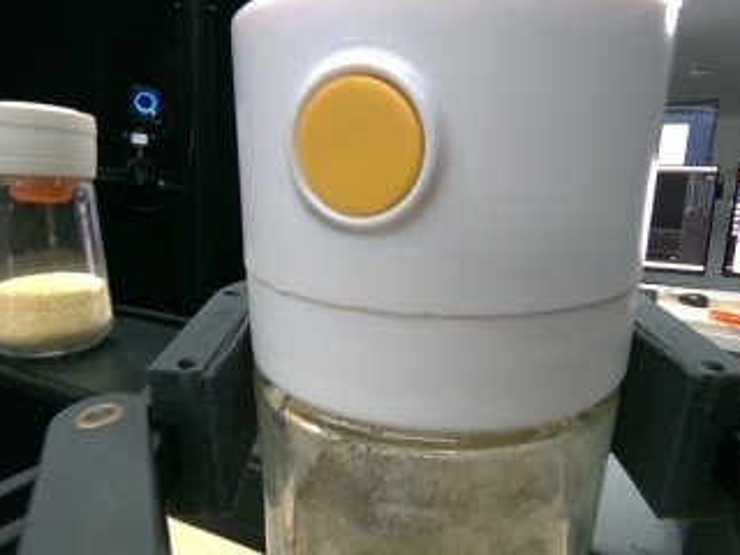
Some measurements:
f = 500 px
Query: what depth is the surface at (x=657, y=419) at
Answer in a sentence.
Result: The camera is 7.4 cm from the surface at (x=657, y=419).
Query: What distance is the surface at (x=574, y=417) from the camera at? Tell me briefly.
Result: Roughly 6.4 cm.
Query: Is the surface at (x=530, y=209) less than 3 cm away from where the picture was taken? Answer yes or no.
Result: No.
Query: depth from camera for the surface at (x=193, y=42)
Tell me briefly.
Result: Somewhere near 123.9 cm.
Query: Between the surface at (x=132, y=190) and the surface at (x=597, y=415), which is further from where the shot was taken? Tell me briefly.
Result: the surface at (x=132, y=190)
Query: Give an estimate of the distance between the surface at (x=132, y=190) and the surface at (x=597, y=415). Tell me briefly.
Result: 138.9 cm
